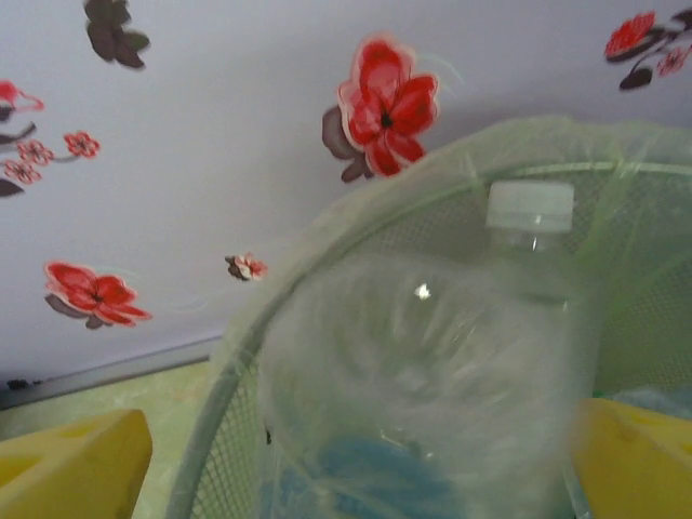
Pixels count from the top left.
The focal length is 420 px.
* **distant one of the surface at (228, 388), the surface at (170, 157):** surface at (170, 157)
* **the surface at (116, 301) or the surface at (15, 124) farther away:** surface at (116, 301)
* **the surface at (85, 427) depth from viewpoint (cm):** 8.1
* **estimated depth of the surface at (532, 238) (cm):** 17.8
